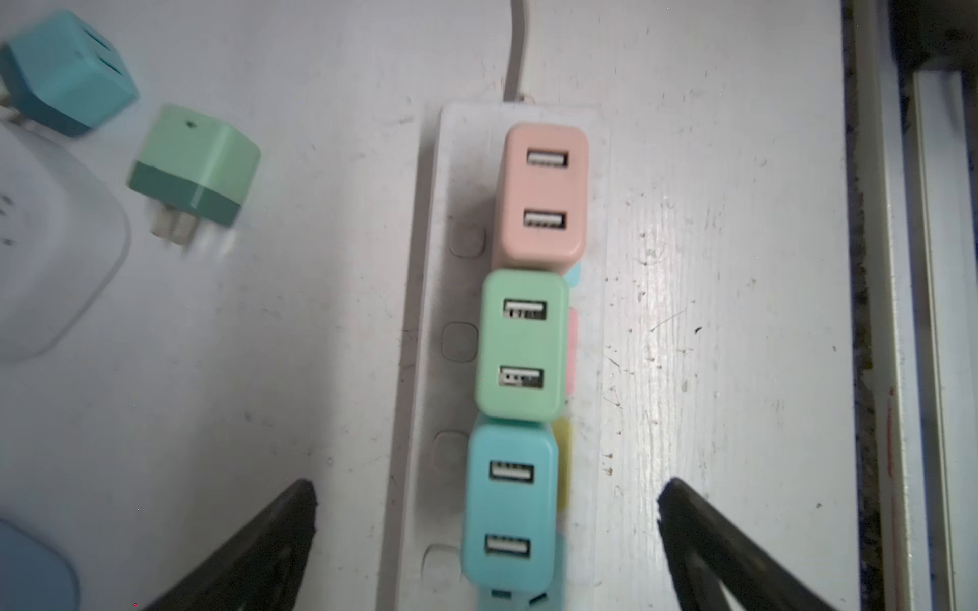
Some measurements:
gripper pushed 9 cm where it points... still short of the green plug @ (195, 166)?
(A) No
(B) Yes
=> B
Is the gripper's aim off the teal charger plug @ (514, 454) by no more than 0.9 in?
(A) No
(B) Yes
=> B
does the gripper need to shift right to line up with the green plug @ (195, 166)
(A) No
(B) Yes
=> A
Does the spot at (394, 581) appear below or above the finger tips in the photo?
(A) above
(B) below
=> B
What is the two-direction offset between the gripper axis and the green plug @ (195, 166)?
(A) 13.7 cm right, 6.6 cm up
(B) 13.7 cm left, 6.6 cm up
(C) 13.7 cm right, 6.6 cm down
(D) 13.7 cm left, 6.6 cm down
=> B
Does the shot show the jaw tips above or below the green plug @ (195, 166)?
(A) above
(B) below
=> B
